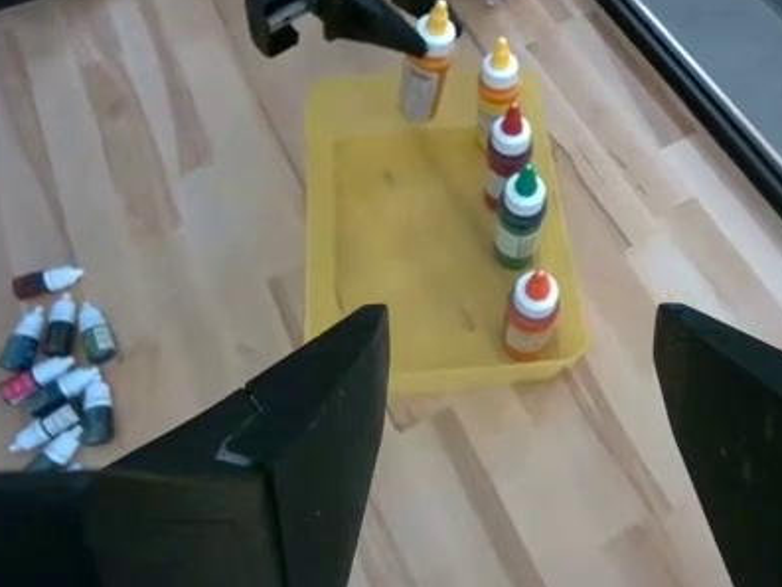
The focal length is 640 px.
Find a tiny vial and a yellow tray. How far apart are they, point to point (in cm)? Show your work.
Tiny vial: at (18, 350), depth ≈ 45.9 cm
Yellow tray: at (401, 222), depth ≈ 53.4 cm
Gap in the image plane ≈ 28.6 cm
Depth gap = 53.4 − 45.9 = 7.5 cm
Distance = √(gap in the image plane² + depth gap²) = √(28.6² + 7.5²) = 29.6 cm
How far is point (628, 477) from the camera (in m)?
0.441
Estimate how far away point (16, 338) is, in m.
0.463
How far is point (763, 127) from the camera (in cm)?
163.5
